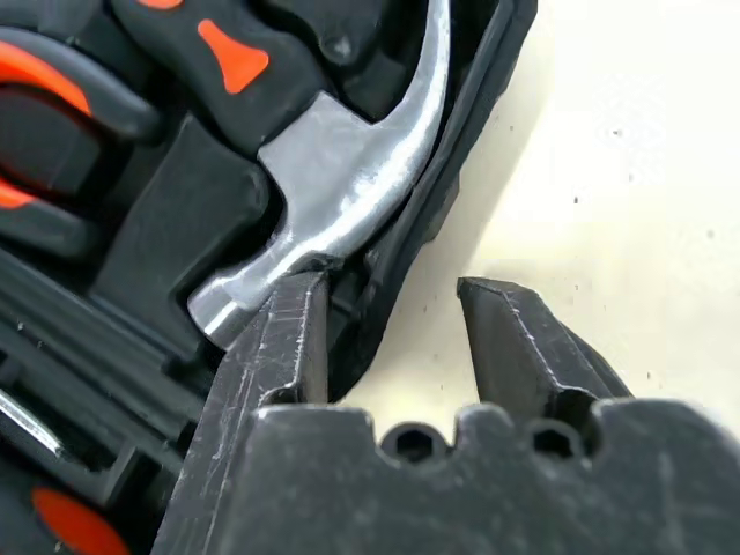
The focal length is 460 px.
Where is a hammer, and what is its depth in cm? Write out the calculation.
Location: (342, 170)
Endpoints: (289, 126), (380, 225)
Size in pixels = sqrt((380 - 289)^2 + (225 - 126)^2) = 134 px
Real size: about 3.3 cm
Distance = focal length * real size / size in pixels = 460 * 3.3 / 134 = 11.3 cm
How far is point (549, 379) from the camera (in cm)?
6.7
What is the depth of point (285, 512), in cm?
4.8
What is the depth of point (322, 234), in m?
0.107
